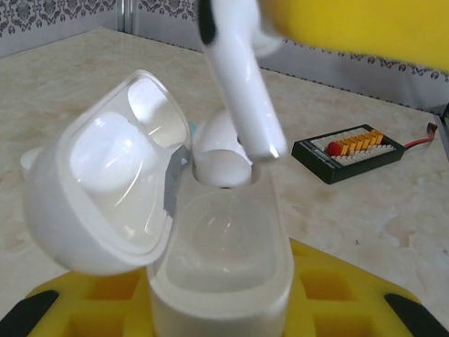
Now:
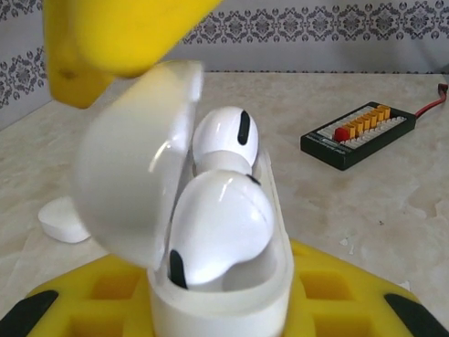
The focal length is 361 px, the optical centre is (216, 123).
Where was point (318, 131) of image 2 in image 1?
[312, 141]
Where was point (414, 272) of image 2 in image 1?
hidden
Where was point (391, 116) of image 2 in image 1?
[383, 143]
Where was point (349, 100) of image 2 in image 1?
[344, 117]
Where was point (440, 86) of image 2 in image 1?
[430, 125]
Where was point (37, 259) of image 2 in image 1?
[11, 204]
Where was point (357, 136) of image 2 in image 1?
[348, 154]
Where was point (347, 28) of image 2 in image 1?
hidden
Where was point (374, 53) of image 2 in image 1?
[374, 78]
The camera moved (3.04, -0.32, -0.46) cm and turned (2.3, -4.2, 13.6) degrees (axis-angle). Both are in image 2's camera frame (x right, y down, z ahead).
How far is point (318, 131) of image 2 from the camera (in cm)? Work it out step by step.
Same point in image 1: (312, 141)
Lens distortion: small
With the camera's turn undone = (312, 141) rotated by (-2.3, 4.2, -13.6) degrees = (344, 129)
Disparity in x = 344 − 318 = 26 px
Pixels from centre = 344 − 216 = 128 px
Depth = (focal length × move right − pixels from centre × move ahead) ÷ disparity = (361 × 3.04 − 128 × (-0.46)) ÷ 26 = (1097.44 − (-58.88)) ÷ 26 = 1156.32 ÷ 26 = 44.5 cm
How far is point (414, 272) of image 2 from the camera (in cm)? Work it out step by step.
Same point in image 1: hidden, so can't triangulate
Estimated depth ≈ 27.6 cm
